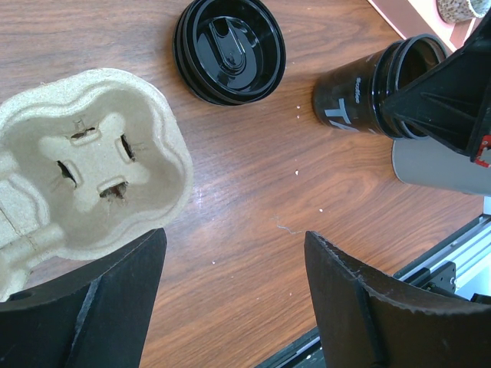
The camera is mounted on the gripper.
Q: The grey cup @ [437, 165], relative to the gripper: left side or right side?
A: Right.
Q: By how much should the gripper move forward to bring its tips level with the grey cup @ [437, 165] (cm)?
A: Approximately 19.3 cm.
